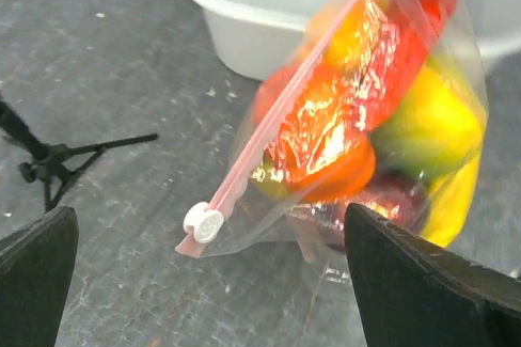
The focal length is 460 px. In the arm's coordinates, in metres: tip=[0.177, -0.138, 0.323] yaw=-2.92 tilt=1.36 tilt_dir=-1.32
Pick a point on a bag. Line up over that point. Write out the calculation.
Bag: at (363, 125)
Where the gripper would land: (251, 331)
Gap right in the picture ≈ 0.068 m
Gap up in the picture ≈ 0.064 m
Picture right, in the arm's axes = (cos(yaw), sin(yaw)) = (cos(-2.92), sin(-2.92)) = (-0.976, -0.220)
Picture up, in the arm's axes = (-sin(yaw), cos(yaw)) = (0.220, -0.976)
Move = gap right · picture right + gap up · picture up = 0.068 · (-0.976, -0.220) + 0.064 · (0.220, -0.976) = (-0.052, -0.077) m
Target = tip + move = (0.177, -0.138) + (-0.052, -0.077) = (0.125, -0.215) m
Length of the move = √((-0.052)² + (-0.077)²) = 0.093 m
Lined up before moving (within 0.02 m)? 0.093 ≥ 0.02, so no
